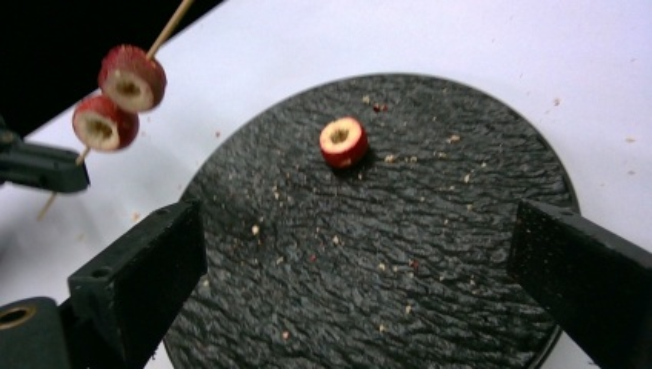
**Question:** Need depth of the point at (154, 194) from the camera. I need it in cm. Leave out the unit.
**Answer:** 26

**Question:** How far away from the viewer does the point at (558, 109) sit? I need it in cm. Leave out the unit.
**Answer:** 19

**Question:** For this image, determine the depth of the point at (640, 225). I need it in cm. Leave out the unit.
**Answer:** 14

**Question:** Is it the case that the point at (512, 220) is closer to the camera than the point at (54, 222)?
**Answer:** yep

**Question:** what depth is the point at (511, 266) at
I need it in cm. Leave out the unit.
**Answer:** 9

